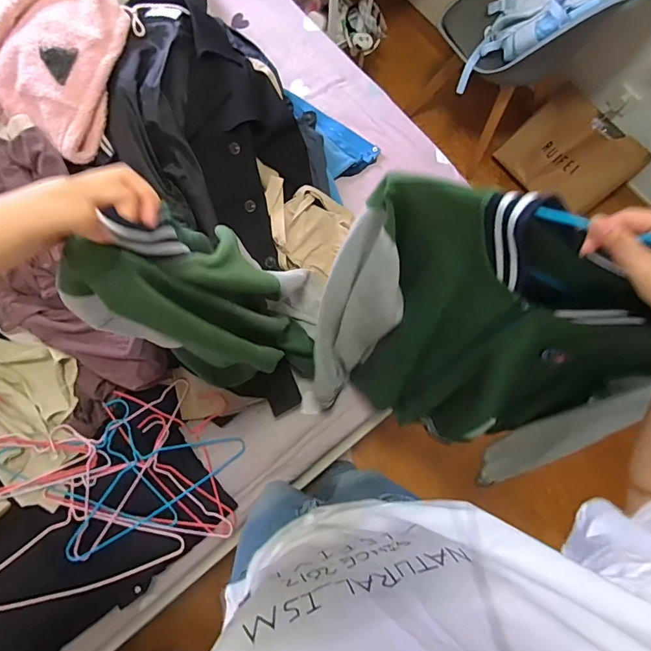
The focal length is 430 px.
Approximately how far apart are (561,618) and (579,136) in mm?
1610

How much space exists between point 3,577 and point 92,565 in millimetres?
165

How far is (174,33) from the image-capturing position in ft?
2.899

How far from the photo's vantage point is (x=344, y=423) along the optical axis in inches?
40.37

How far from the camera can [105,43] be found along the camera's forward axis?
0.836 metres

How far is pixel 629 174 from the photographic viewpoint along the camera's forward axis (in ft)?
5.007

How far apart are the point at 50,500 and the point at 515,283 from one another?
1017 millimetres

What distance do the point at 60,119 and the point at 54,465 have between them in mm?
730

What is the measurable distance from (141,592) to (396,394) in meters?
0.667

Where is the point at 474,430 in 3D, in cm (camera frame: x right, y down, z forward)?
(28.4, 19.8, 82.7)

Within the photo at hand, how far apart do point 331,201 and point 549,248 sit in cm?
74.2

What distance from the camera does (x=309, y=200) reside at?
1035 mm

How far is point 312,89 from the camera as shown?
1.207 m

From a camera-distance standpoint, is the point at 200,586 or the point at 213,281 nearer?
the point at 213,281

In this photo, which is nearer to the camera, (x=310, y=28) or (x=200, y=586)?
(x=200, y=586)

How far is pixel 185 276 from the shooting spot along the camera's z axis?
15.18 inches

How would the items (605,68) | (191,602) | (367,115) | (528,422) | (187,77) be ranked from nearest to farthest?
(528,422), (187,77), (191,602), (367,115), (605,68)

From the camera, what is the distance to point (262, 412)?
3.291 feet

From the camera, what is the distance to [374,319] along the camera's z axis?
0.651 metres

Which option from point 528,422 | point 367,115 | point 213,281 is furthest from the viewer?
point 367,115

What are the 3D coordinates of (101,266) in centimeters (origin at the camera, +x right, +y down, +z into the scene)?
(-15.8, -4.2, 29.7)

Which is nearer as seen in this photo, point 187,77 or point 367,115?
point 187,77

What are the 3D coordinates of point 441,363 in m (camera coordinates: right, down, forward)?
(0.189, 0.060, 0.706)
